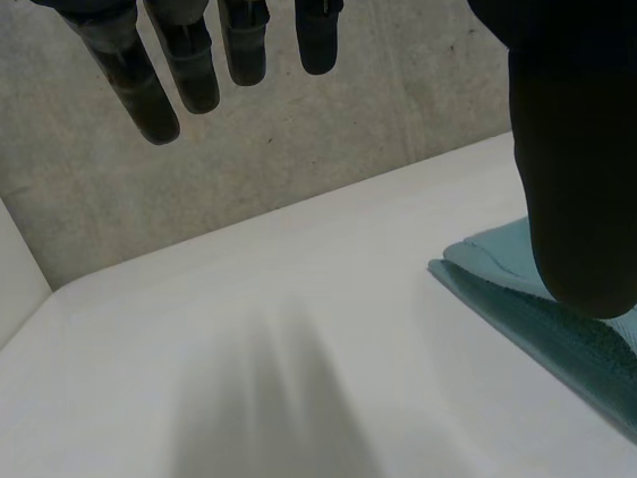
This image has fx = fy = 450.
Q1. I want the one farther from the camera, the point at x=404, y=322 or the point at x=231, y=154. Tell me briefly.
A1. It would be the point at x=231, y=154.

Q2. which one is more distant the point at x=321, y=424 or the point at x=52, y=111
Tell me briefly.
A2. My answer is the point at x=52, y=111.

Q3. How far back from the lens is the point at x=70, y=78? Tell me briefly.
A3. Depth: 22.9in.

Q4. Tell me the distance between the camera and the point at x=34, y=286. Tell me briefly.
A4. Roughly 23.2in from the viewpoint.

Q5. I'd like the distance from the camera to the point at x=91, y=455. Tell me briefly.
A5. I'd say 10.8in.

